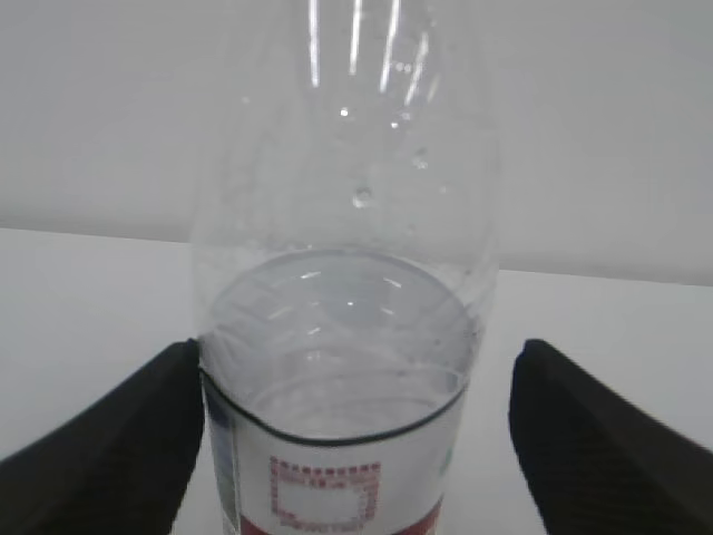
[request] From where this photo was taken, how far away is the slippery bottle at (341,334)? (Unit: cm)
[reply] Roughly 30.9 centimeters.
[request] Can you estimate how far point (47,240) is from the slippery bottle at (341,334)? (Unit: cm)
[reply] 22.2 centimeters or so.
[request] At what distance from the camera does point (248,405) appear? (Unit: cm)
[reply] It's 10.8 centimeters away.
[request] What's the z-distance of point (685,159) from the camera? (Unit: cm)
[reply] Point (685,159) sits about 34.4 centimeters away.
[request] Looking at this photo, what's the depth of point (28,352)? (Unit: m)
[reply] 0.286 meters or so.
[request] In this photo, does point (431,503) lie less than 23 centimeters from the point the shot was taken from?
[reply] yes
